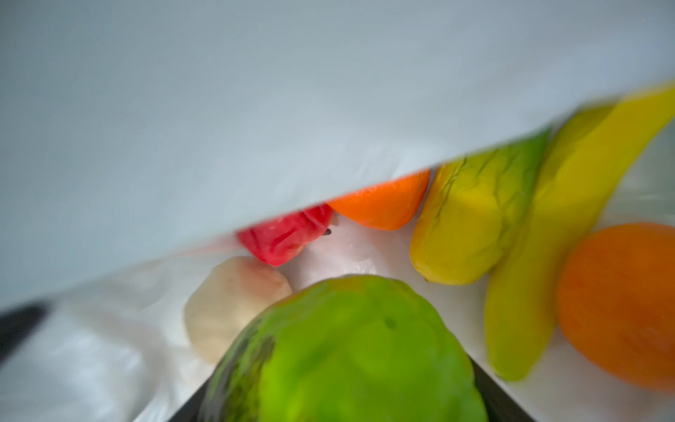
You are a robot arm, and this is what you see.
Prompt: I'm trying to figure out how much farther back the point at (554,351) is than the point at (471,402). Any idea?
Response: 2.5 inches

Prompt: Which one is more distant from the lens: the point at (442,399) or the point at (175,409)?
Response: the point at (175,409)

Prompt: How far off is the point at (597,375) from whoever took this picture?
Response: 5.0 inches

Prompt: What's the depth to the point at (436,247)?
Response: 5.0 inches

Prompt: Does the gap between the lens and the point at (559,390) exceed 2.2 inches?
Response: yes

Prompt: Work out how far the point at (471,402) is from the point at (559,390).
Response: 4.3 inches

Prompt: Measure how far the point at (175,409) and the point at (442,399) are from each other.
Response: 5.3 inches

